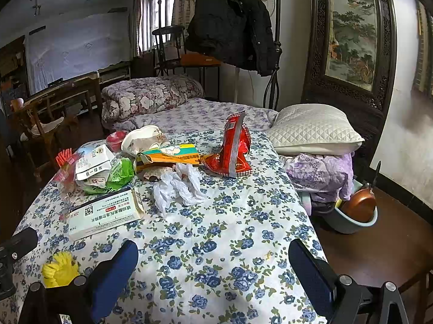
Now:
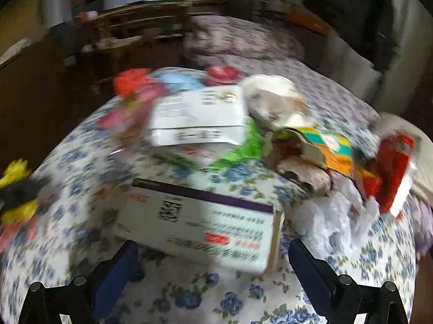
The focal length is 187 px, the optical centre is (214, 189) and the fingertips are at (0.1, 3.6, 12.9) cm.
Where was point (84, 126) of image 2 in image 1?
[43, 192]
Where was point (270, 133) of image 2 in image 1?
[135, 160]
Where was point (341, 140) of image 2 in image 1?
[183, 146]
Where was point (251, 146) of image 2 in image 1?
[128, 172]
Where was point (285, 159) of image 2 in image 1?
[147, 170]
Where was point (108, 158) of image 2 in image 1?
[61, 204]
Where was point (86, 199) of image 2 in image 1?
[53, 225]
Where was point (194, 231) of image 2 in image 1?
[100, 211]
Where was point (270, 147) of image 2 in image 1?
[136, 167]
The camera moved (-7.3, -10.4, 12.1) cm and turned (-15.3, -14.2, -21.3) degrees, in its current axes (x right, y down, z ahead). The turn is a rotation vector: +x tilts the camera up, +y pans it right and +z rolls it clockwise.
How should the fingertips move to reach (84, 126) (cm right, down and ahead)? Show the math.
Same point in image 1: (43, 192)
Lens distortion: too large to triangulate
Depth by eye: about 20.6 cm
Right of the camera: about -18.4 cm
Down from the camera: about -9.0 cm
From the fingertips = (right, down, depth) - fingertips = (-18.4, -9.0, 20.6) - (0.1, 3.6, 12.9) = (-18.5, -12.6, 7.7) cm
Would the fingertips close on that exact spot? no
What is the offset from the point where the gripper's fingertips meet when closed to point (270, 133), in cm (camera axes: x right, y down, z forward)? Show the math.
Same point in image 1: (135, 160)
Lens distortion: too large to triangulate
Depth by eye: about 16.2 cm
Right of the camera: about 5.2 cm
Down from the camera: about -5.2 cm
From the fingertips = (right, down, depth) - fingertips = (5.2, -5.2, 16.2) - (0.1, 3.6, 12.9) = (5.1, -8.8, 3.3) cm
Would the fingertips close on that exact spot? no
